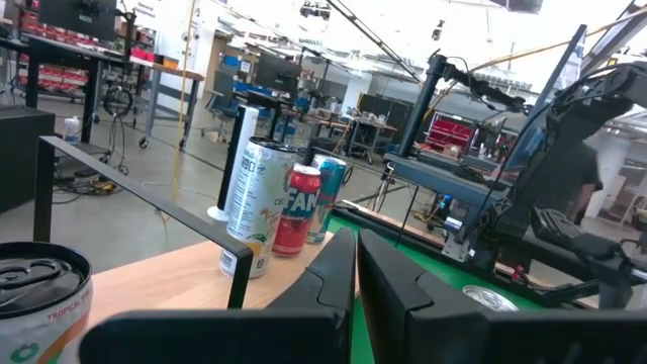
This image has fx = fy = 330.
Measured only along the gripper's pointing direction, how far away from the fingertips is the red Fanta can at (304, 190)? 11 inches forward.
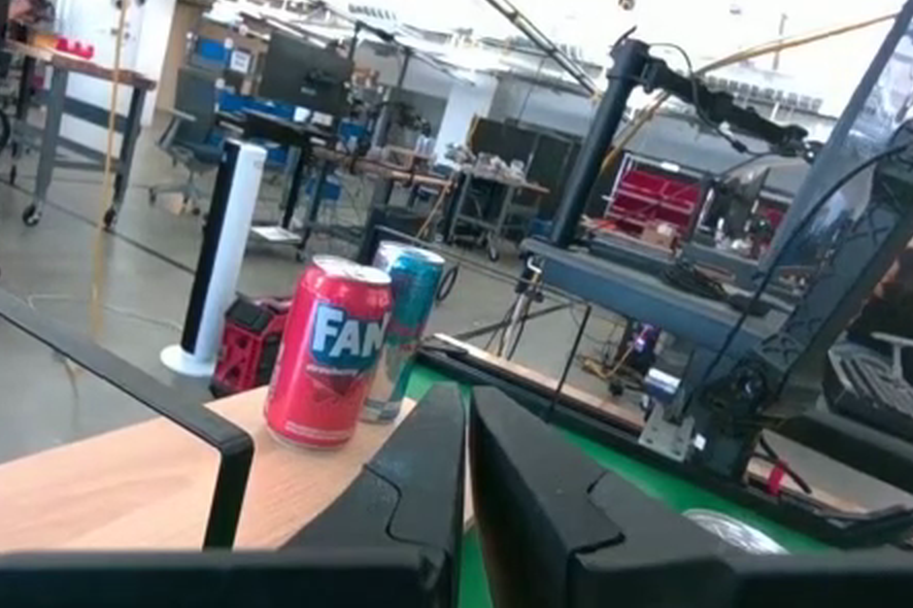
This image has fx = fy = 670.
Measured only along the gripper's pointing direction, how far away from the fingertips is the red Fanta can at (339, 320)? 11 inches forward.
